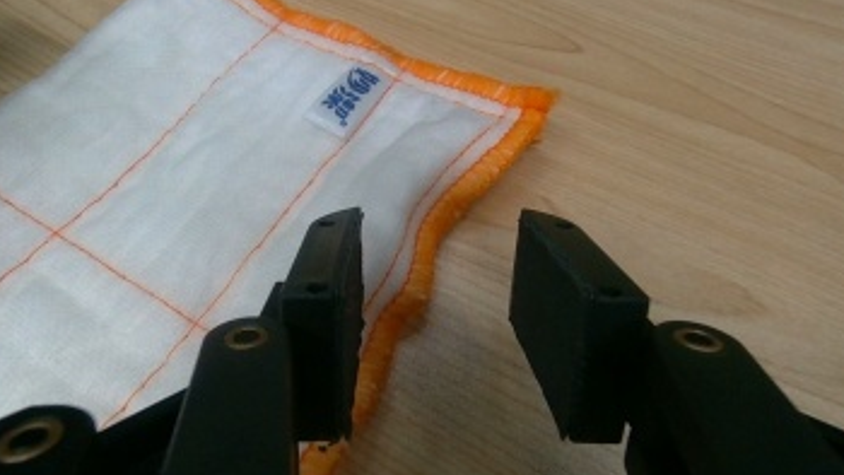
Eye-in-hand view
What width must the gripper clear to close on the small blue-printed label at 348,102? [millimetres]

13

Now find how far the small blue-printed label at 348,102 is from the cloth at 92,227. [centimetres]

7.7

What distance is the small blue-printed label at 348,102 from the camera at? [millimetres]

151

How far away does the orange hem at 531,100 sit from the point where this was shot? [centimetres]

14.6

